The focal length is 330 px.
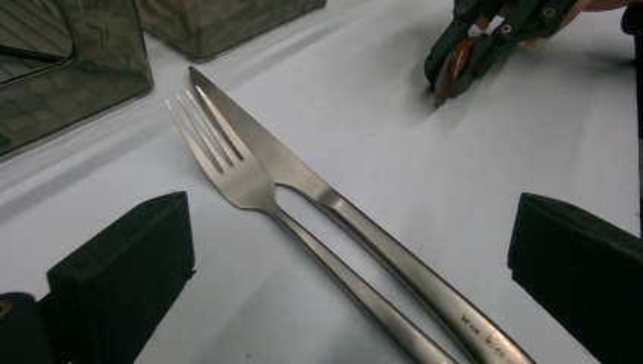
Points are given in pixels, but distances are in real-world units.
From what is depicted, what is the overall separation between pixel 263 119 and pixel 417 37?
6.90 inches

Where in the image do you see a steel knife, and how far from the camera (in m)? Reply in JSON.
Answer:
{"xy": [304, 178], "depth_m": 0.163}

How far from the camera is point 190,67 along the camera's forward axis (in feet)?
0.655

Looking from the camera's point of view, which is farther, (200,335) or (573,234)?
(200,335)

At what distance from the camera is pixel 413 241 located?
0.501 feet

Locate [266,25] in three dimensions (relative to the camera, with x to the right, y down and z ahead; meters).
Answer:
(-0.041, -0.116, 0.241)

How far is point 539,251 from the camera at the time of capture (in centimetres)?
7.8

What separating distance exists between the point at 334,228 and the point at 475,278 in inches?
2.61

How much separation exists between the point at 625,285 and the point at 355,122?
0.154 meters

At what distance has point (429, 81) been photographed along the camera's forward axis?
0.752 feet

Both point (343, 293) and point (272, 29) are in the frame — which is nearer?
point (343, 293)

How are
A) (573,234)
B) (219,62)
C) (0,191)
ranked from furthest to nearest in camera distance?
(219,62)
(0,191)
(573,234)

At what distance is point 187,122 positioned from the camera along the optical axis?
0.584 feet

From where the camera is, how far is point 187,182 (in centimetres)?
15.3

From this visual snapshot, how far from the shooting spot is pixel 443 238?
156 millimetres

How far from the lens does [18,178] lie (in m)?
0.141

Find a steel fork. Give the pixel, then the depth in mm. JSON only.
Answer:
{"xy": [234, 178], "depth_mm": 157}

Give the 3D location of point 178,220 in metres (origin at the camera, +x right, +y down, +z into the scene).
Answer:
(-0.032, 0.009, 0.073)

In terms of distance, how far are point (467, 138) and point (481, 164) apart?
2.1cm
